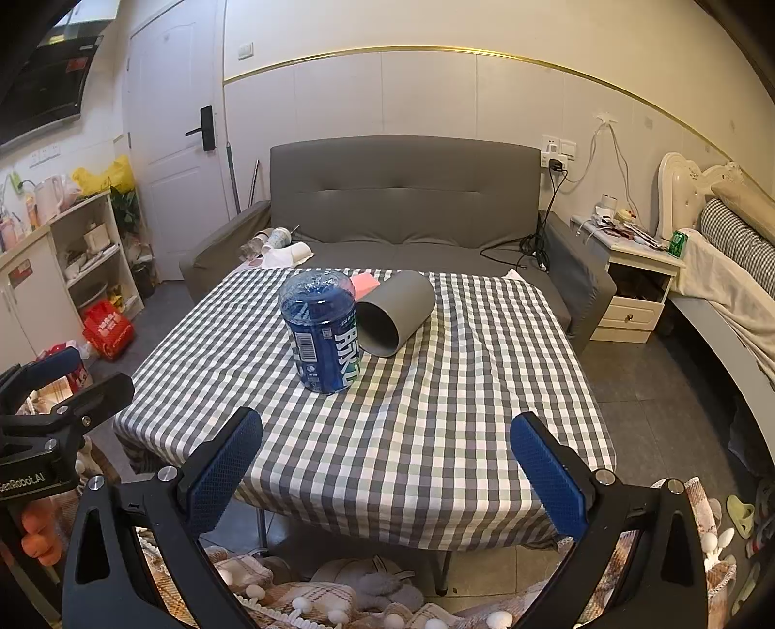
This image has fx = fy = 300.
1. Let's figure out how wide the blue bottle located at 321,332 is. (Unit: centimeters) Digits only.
6.2
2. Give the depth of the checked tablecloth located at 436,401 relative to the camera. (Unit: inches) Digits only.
11.3
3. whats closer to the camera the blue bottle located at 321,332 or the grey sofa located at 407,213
blue bottle
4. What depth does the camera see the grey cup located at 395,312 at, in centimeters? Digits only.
31.0
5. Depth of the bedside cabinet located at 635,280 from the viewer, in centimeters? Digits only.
101.3
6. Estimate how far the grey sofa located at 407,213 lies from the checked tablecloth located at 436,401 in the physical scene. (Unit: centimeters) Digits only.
99.8
